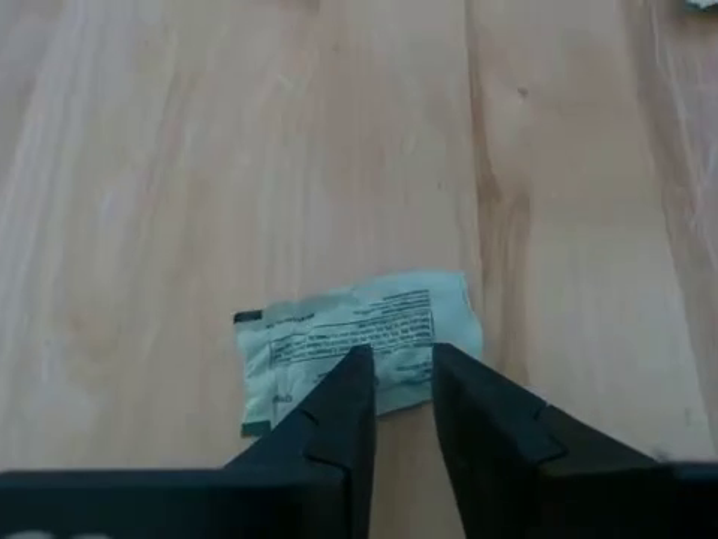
### depth from camera for the point at column 609, row 378
Measure in centimeters. Number only.
11.0

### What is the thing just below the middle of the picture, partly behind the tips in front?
a small printed packet

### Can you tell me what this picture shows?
Two dark gripper jaws reach over a light wooden surface toward a small pale green packet with printed text on it.

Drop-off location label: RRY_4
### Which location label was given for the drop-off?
The drop-off location label is RRY_4.

### If you measured straight from the point at column 50, row 306 to the packet @ column 353, row 337 with a ruler, what would you get, in centimeters? Number only.
8.3

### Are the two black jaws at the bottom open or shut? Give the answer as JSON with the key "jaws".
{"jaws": "open"}

### How far away from the viewer does the packet @ column 353, row 337 sit, in centimeters? Number only.
11.2

